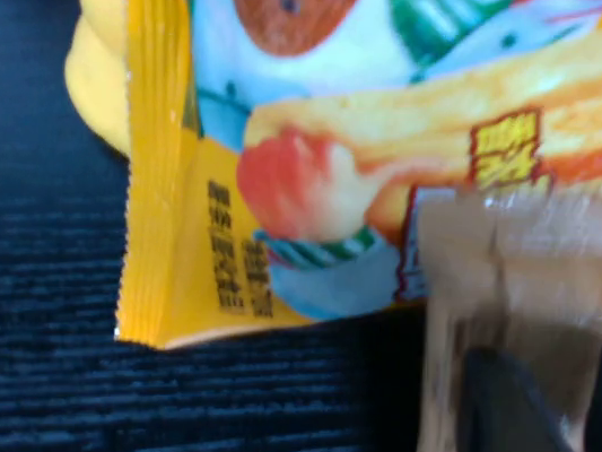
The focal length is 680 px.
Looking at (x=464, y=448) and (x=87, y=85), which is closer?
(x=464, y=448)

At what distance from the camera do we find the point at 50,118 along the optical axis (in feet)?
0.594

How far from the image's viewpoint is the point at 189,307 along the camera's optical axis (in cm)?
15.9

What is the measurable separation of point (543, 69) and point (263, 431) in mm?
107

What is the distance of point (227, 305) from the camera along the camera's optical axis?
0.158 m

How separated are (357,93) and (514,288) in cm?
4.5

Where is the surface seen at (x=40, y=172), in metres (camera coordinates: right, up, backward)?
(-0.068, 0.014, -0.178)

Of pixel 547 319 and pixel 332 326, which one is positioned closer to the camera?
pixel 547 319

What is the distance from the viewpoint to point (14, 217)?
17.5cm

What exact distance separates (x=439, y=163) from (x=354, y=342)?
2.65 inches

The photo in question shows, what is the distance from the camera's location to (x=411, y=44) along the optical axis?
0.354ft

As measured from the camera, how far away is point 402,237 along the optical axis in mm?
136

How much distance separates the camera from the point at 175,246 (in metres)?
0.148

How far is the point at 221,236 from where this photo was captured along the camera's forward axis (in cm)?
14.3

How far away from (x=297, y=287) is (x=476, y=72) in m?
0.061

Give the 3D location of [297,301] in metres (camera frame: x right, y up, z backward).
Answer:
(-0.001, -0.017, -0.154)

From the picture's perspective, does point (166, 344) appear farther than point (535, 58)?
Yes

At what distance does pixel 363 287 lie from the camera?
14.8cm

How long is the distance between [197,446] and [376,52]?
10.7cm

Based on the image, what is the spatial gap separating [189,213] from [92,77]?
0.180 ft

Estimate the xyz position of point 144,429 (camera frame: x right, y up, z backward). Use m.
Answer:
(-0.038, -0.050, -0.167)
